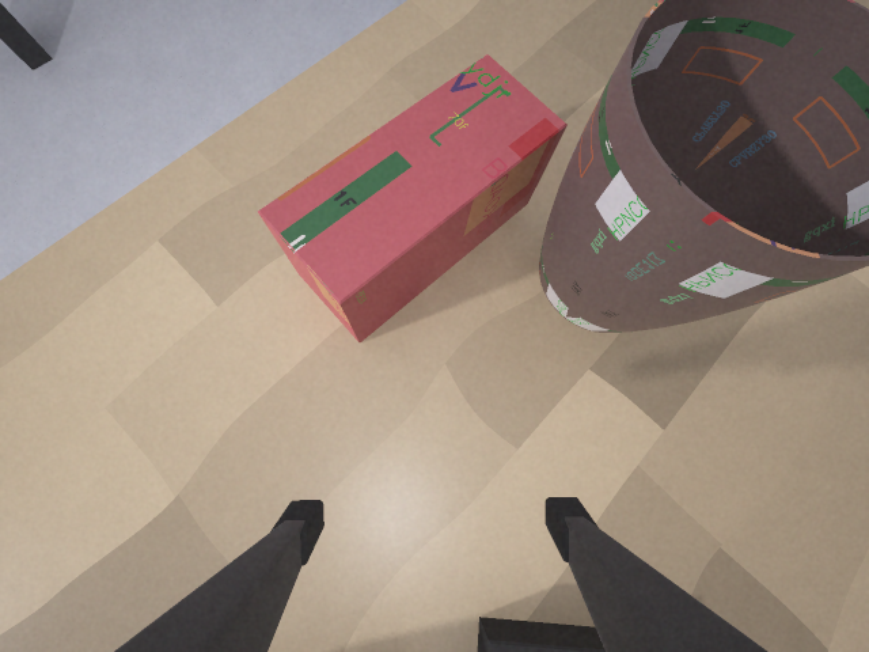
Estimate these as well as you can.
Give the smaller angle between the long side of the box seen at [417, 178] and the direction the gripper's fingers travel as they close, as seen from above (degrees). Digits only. 42
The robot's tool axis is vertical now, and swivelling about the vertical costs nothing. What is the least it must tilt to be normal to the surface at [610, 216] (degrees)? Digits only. 88
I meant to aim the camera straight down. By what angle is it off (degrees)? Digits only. 16
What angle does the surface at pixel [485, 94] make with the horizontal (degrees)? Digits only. 0
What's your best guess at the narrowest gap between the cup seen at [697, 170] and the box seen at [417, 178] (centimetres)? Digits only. 1.1
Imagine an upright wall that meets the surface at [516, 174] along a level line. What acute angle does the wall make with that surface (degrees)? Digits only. 1
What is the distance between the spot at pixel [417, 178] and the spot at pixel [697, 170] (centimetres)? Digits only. 13.1
